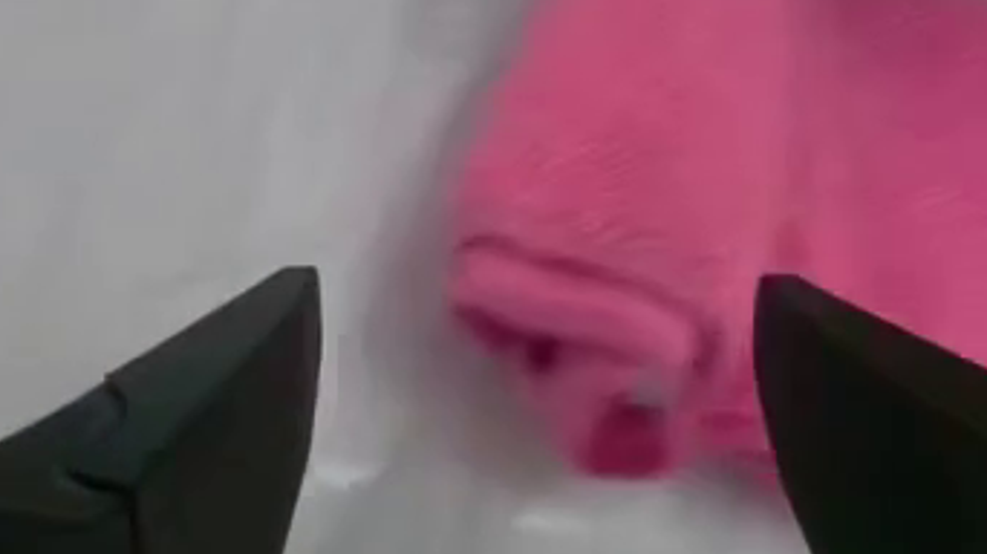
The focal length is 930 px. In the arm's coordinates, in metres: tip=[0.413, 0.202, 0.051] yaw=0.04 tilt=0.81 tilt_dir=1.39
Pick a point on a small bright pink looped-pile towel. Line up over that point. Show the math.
Small bright pink looped-pile towel: pixel (783, 108)
Going straight down, the gripper lands at: (441, 387)
Offset right in the picture ≈ 0.068 m
Offset up in the picture ≈ 0.058 m
Picture right, in the arm's axes = (cos(yaw), sin(yaw)) = (cos(0.04), sin(0.04)) = (0.999, 0.040)
Picture up, in the arm's axes = (-sin(yaw), cos(yaw)) = (-0.040, 0.999)
Move = offset right · picture right + offset up · picture up = 0.068 · (0.999, 0.040) + 0.058 · (-0.040, 0.999) = (0.066, 0.061) m
Goal = tip + move = (0.413, 0.202) + (0.066, 0.061) = (0.479, 0.263) m
Length of the move = √(0.066² + 0.061²) = 0.090 m
Lined up before moving (within 0.02 m)? 0.090 ≥ 0.02, so no
